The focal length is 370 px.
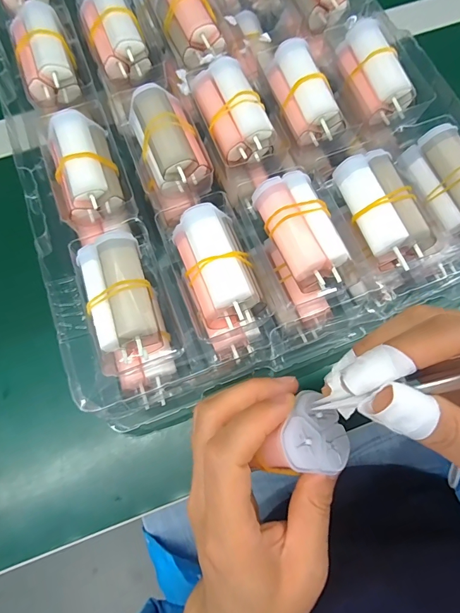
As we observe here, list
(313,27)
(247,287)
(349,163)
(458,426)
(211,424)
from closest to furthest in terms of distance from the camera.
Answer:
(458,426) → (211,424) → (247,287) → (349,163) → (313,27)

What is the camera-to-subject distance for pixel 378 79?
242mm

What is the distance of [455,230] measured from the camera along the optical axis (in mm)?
220

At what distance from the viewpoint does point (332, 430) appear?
17.1 centimetres

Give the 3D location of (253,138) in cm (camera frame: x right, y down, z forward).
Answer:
(1.5, -10.7, 23.1)

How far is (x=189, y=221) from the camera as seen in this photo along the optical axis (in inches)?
8.16

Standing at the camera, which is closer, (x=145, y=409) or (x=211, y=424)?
(x=211, y=424)

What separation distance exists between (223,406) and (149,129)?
171 mm

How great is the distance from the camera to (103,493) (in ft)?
0.744

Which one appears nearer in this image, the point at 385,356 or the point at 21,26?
the point at 385,356

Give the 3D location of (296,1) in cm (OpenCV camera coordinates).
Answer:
(5.0, -23.1, 27.7)

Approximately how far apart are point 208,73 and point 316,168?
0.318ft

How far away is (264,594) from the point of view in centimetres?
15.9

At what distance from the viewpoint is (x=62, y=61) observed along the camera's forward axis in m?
0.243

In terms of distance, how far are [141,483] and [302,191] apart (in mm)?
203

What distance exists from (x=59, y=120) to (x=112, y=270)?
0.111m

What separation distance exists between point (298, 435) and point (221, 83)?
0.218 m

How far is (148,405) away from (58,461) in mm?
76

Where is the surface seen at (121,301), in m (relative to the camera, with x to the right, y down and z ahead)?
(-0.057, -0.002, 0.190)

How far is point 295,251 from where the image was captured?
202 millimetres

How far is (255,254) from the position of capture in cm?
25.7

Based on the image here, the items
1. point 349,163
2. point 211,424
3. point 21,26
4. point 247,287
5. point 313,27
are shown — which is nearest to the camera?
point 211,424

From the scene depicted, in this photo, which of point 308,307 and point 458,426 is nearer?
point 458,426
